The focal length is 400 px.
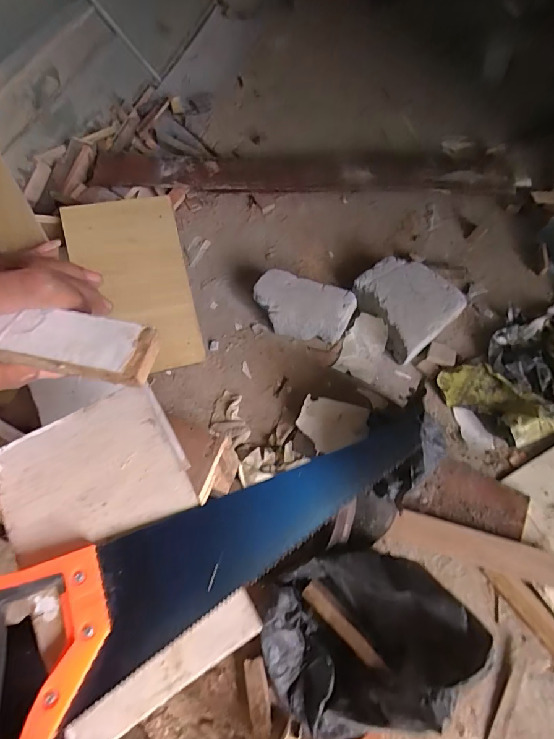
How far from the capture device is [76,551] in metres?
0.323

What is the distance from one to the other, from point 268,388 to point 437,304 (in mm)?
385

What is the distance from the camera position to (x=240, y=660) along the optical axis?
609 millimetres

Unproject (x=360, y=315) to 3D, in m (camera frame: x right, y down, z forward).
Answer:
(0.184, -0.119, 0.876)

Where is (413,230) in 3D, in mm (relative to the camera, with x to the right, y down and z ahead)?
(343, -348, 1001)

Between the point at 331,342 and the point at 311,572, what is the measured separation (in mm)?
443

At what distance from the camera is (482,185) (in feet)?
3.356

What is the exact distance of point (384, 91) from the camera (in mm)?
1200

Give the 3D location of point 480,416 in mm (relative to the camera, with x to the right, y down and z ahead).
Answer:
(396, 91, 779)

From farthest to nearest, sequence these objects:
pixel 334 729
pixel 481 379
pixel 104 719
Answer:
pixel 481 379 → pixel 334 729 → pixel 104 719

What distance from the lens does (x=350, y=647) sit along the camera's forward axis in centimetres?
58.7

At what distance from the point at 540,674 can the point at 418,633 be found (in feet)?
0.858

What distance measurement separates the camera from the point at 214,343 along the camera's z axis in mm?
869

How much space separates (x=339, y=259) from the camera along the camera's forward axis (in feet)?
3.230

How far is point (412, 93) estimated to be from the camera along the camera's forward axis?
1.246 metres

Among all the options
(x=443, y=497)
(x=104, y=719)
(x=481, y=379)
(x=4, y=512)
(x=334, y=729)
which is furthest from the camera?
(x=481, y=379)

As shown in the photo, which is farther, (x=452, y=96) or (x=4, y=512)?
(x=452, y=96)

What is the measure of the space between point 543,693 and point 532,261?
0.850 meters

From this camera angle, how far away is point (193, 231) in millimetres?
1055

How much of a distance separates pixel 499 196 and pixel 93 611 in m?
1.188

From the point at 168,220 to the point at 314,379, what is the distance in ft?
1.538

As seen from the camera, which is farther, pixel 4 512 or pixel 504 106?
pixel 504 106

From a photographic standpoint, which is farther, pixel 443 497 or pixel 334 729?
pixel 443 497
